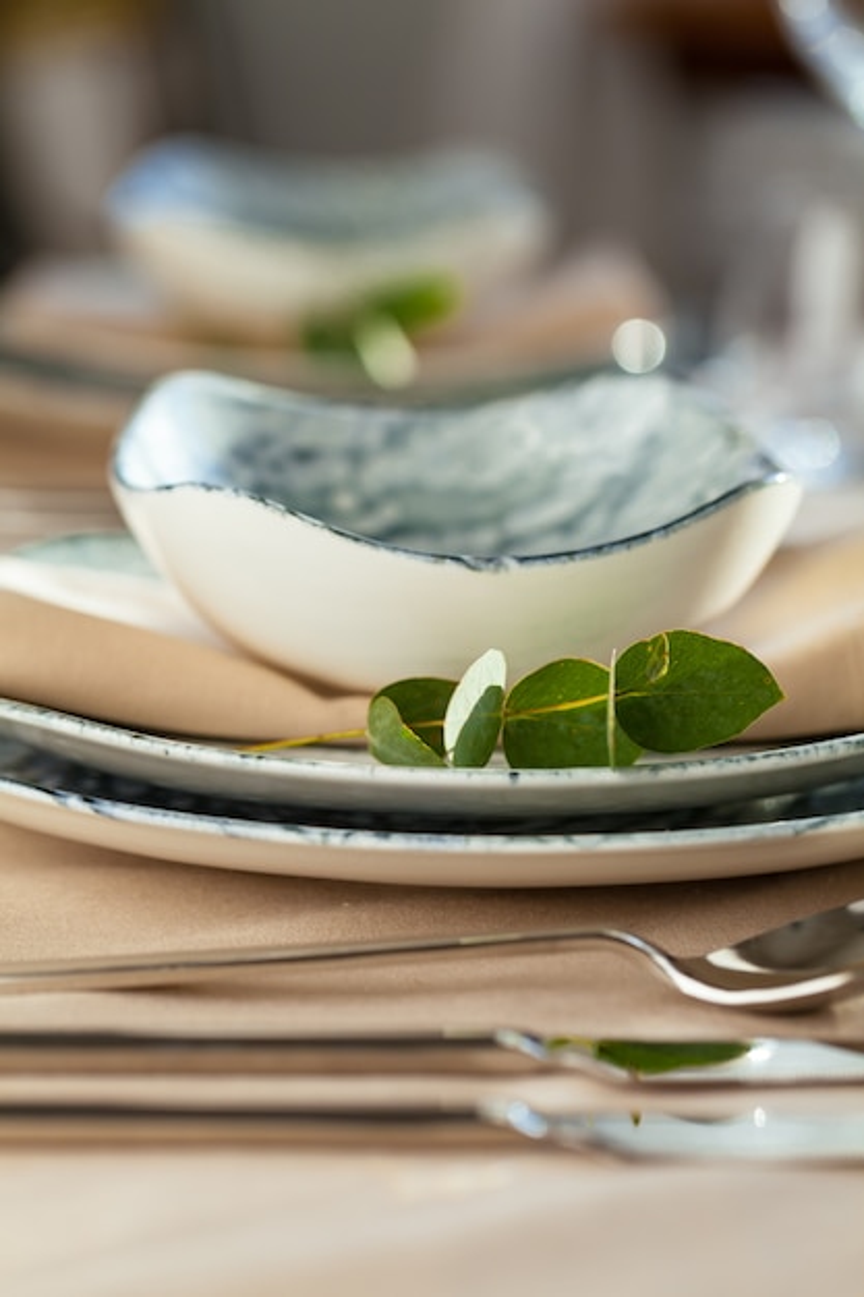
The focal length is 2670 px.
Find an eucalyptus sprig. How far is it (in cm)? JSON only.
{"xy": [574, 709], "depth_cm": 55.2}
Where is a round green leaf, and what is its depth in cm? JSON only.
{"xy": [690, 690], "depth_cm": 55.3}
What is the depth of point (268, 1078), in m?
0.49
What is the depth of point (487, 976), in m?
0.53
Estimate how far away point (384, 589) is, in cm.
59.1
